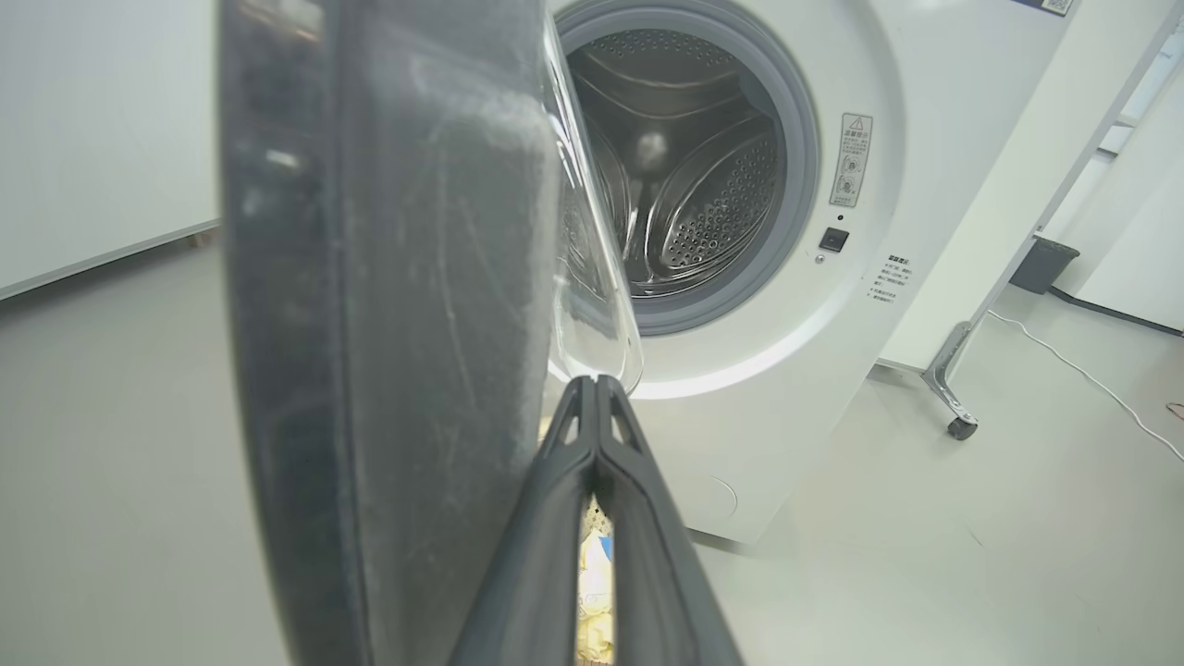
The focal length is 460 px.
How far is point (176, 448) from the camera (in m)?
0.629
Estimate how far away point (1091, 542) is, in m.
0.839
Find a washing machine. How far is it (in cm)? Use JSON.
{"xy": [767, 397], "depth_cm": 52.9}
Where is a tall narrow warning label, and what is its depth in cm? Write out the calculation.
Location: (856, 159)
Edge pixels: (844, 207), (858, 114)
Apparent size = sqrt((858 - 844)**2 + (207 - 114)**2) = 94 px
True size ~ 8.2 cm
Distance from the camera = focal length * true size / apparent size = 460 * 8.2 / 94 = 40.1 cm
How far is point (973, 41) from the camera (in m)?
0.341
